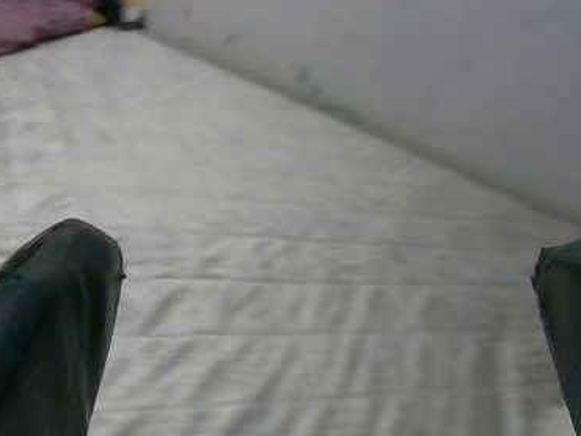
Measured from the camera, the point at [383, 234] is 97.4 centimeters away.
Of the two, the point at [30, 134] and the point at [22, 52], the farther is the point at [22, 52].
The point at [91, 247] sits 8.8 centimeters from the camera.
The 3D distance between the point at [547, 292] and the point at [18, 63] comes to 115.8 centimeters.
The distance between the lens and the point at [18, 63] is 110.2 centimeters.
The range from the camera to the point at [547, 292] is 10.1 centimeters.
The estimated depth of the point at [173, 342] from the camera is 64.0 centimeters.
